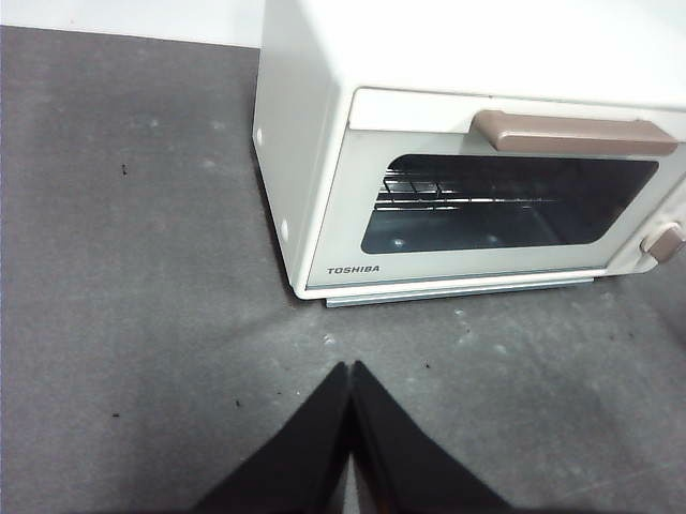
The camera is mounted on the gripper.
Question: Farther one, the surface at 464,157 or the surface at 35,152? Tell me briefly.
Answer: Farther: the surface at 35,152

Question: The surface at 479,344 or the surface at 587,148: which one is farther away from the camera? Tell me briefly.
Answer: The surface at 479,344 is farther.

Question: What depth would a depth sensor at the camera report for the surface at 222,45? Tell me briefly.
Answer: Its depth is about 26.4 inches.

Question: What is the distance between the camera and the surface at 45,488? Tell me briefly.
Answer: About 10.5 inches.

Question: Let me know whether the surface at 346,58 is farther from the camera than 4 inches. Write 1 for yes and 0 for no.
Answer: 1

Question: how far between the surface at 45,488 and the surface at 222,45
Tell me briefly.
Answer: roughly 23.0 inches

